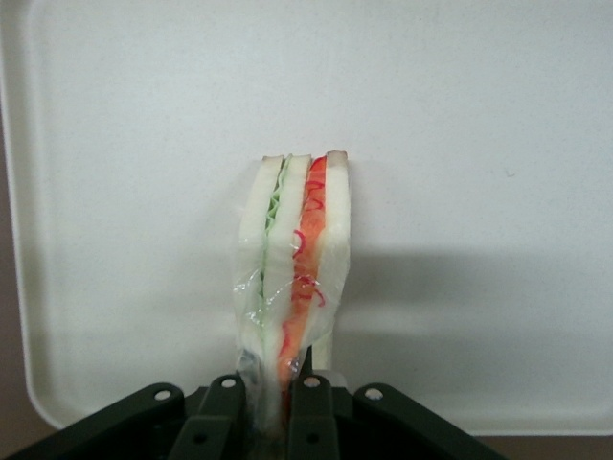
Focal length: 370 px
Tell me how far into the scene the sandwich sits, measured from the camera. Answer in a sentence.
The camera is 148 millimetres from the sandwich.
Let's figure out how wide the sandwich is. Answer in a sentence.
That'd be about 43 millimetres.
